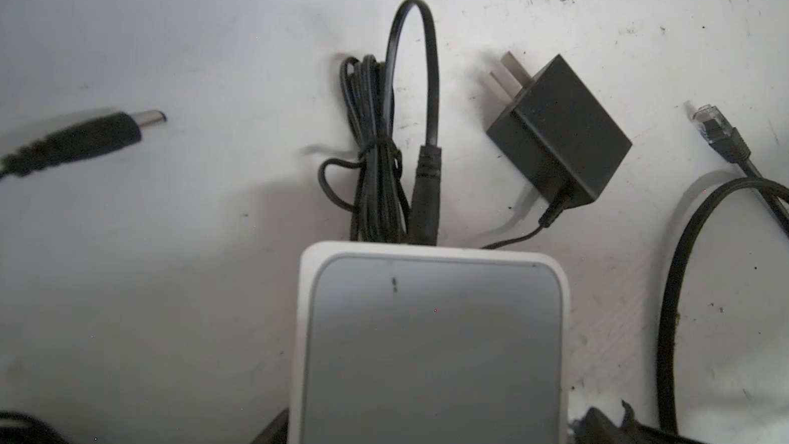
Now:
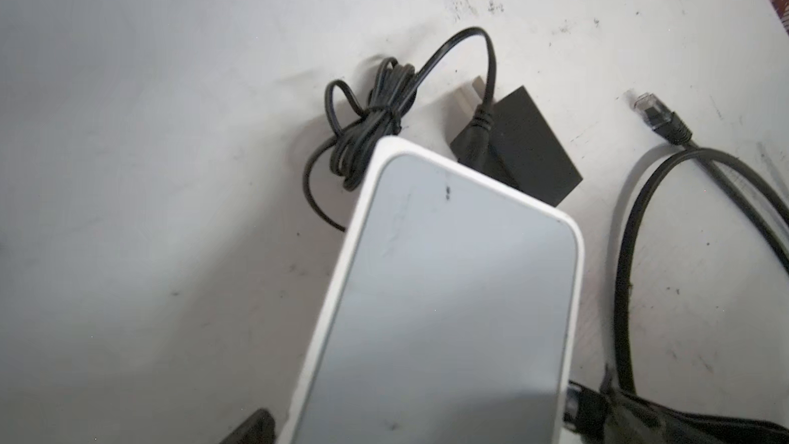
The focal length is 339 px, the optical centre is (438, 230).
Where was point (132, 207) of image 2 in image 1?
[216, 126]
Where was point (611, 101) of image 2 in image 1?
[670, 109]
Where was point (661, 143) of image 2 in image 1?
[718, 165]
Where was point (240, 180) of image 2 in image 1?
[315, 119]
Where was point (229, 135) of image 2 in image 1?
[310, 75]
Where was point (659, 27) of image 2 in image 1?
[724, 44]
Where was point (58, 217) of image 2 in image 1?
[151, 123]
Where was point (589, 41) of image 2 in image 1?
[654, 47]
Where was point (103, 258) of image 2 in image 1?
[186, 169]
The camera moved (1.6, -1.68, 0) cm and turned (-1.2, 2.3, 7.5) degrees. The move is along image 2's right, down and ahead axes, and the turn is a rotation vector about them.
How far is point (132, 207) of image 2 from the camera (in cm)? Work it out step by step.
Same point in image 1: (216, 126)
Lens distortion: small
Without the rotation = (216, 126) rotated by (1.2, -2.3, -7.5) degrees = (182, 147)
Disparity in y = 147 - 207 = -60 px
Pixels from centre = 147 - 230 = -83 px
Depth = (focal length · move down - pixels from centre · move ahead) / disparity = (339 · (-1.68) - (-83) · 0) / (-60) = (-569.52 - 0) / (-60) = -569.52 / (-60) = 9.5 cm
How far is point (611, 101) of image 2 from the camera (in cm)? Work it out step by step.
Same point in image 1: (670, 109)
Lens distortion: small, but non-square pixels can throw off triangulation
Depth ≈ 21.6 cm
